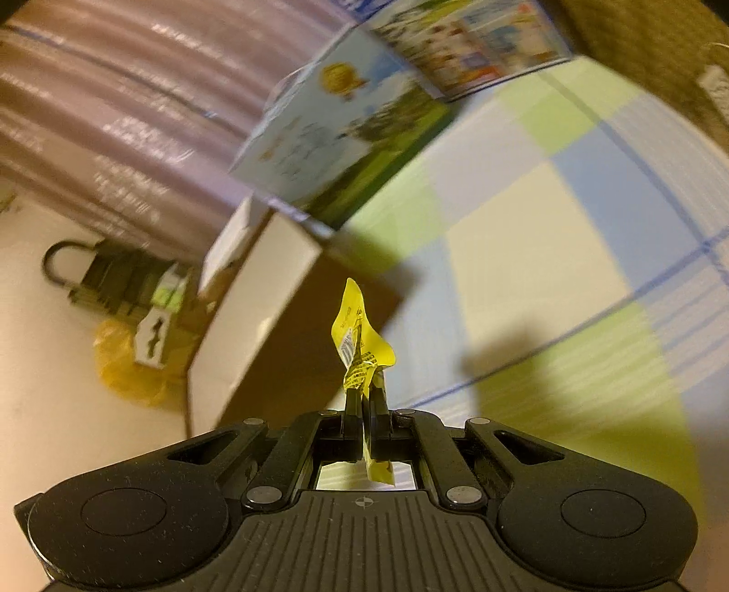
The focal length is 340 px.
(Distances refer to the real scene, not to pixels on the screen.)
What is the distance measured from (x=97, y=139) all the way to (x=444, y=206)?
170.3cm

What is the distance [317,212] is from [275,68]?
1.012 m

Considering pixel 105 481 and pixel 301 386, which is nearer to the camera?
pixel 105 481

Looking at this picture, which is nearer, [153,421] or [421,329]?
[421,329]

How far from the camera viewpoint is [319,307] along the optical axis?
323mm

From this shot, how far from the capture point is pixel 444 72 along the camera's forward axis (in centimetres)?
38.7

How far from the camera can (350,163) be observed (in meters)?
0.454

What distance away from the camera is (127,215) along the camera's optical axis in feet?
4.912

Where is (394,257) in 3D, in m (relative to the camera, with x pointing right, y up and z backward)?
(0.038, 0.070, -0.413)

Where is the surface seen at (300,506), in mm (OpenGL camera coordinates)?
(-11, -34, -53)

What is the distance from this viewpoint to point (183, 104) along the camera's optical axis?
1.066 meters

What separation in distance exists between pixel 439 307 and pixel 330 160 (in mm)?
268

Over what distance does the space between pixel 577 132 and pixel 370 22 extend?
30.3cm

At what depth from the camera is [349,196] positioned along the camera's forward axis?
501 millimetres

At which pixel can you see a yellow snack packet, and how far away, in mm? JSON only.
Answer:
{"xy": [357, 350], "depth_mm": 146}

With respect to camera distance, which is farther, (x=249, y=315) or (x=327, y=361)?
(x=249, y=315)

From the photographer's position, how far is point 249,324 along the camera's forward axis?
0.565 m

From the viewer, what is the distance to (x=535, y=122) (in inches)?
12.06
